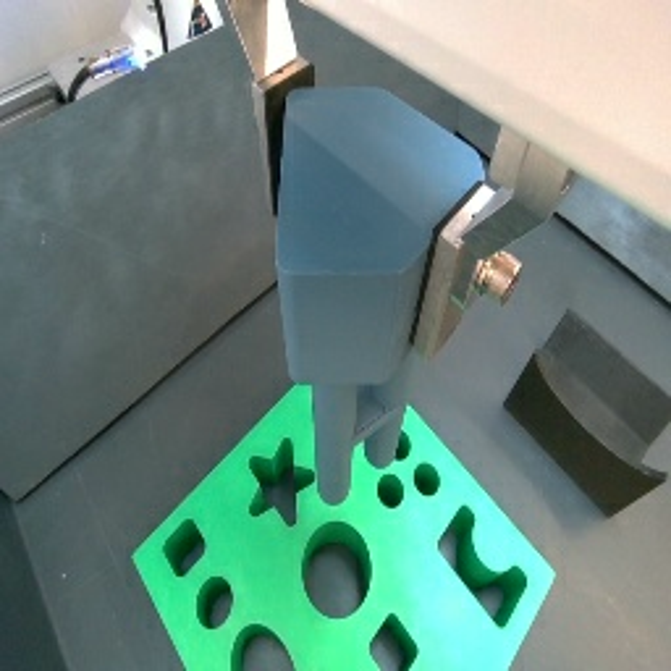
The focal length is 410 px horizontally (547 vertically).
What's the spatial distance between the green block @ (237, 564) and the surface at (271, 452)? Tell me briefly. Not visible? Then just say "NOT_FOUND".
approx 7.1 centimeters
